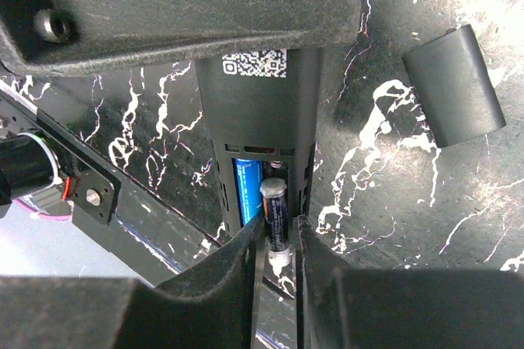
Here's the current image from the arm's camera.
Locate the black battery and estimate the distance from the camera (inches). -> [275, 216], 5.4 in
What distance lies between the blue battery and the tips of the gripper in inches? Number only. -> 1.0
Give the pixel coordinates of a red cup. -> Not in the image
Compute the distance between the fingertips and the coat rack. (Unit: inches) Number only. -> Not visible
